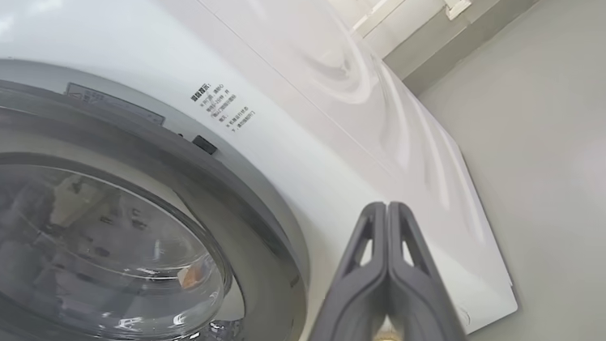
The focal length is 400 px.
Question: Am I right that the surface at x=604, y=288 is closer to the camera than the surface at x=62, y=125, or not?
a) No
b) Yes
Answer: a

Question: If I'm looking through this camera, how far away is the surface at x=129, y=85?
a) 480 millimeters
b) 333 millimeters
Answer: b

Question: Depth check: is the surface at x=317, y=191 in front of the surface at x=155, y=289 from the camera's point of view?
a) No
b) Yes
Answer: b

Question: distance the surface at x=129, y=85 and the surface at x=604, y=288
a) 827 millimeters
b) 551 millimeters
Answer: b

Question: For the surface at x=553, y=312 and the surface at x=574, y=121, whose distance to the camera is larger?
a) the surface at x=553, y=312
b) the surface at x=574, y=121
Answer: b

Question: So how far is the surface at x=317, y=191 from the surface at x=155, y=289?
a) 208 millimeters
b) 330 millimeters
Answer: b

Question: what's the real distance the surface at x=553, y=312 to the surface at x=62, y=125
a) 557 millimeters
b) 297 millimeters
Answer: a

